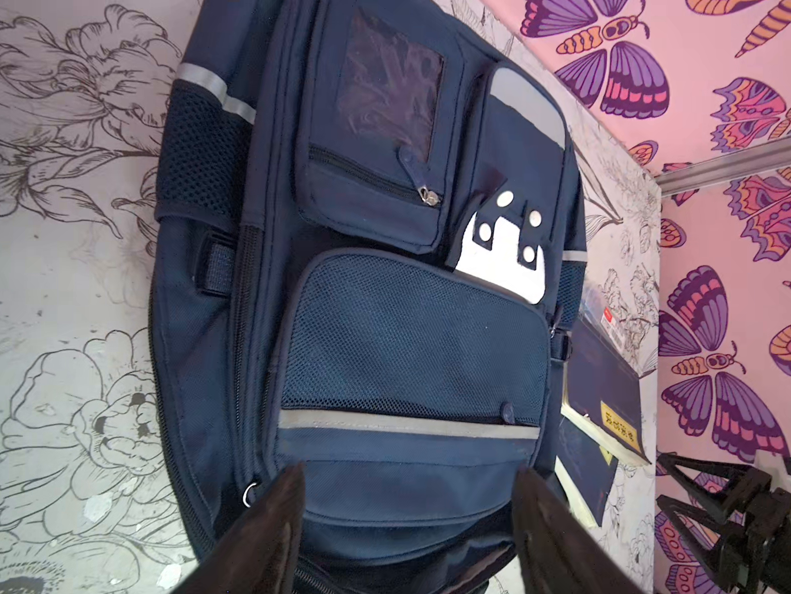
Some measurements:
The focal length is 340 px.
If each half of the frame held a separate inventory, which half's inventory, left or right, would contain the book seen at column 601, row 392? right
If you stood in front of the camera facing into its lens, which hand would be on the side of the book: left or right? left
